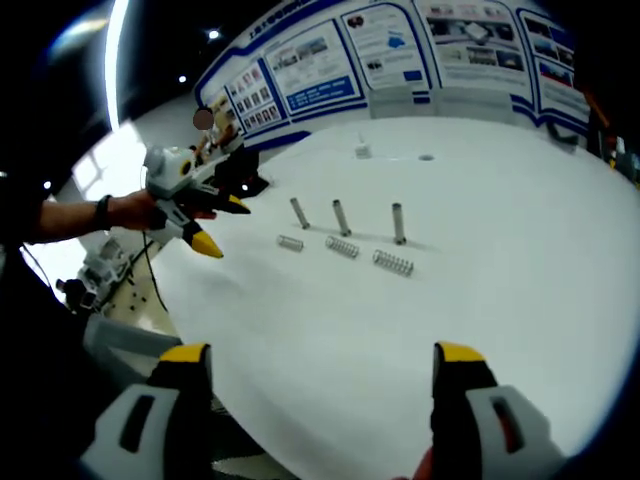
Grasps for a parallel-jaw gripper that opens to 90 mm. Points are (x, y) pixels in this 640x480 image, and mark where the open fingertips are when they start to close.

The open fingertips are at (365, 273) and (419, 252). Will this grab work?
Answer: No

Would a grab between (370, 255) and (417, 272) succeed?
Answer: Yes

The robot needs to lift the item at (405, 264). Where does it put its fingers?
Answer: [[368, 255], [421, 270]]

